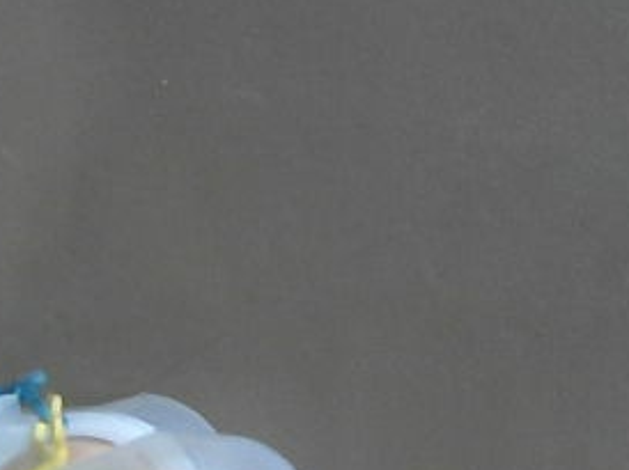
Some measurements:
The real-world distance between point (86, 113) and point (212, 420) is approximately 78 millimetres.
The distance between the lens and point (86, 113) is 251 millimetres.
Relative to the camera, point (265, 351) sits at a depth of 245 millimetres.
A straight line from point (627, 102) to point (497, 173) would be 32 millimetres long.
The vector from point (19, 260) to point (510, 141) has a length of 118 millimetres.
The camera depth at point (212, 420) is 247 millimetres.
Point (510, 141) sits 235 millimetres from the camera.
The range from the camera to point (497, 173) is 236 millimetres.
